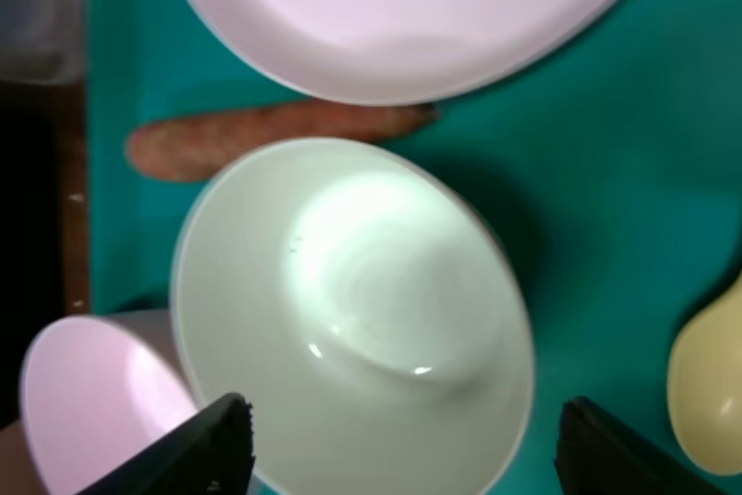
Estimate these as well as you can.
required lateral move for the bowl at x=350, y=312: left
forward end effector travel left to the bowl at x=350, y=312 (inches): 3
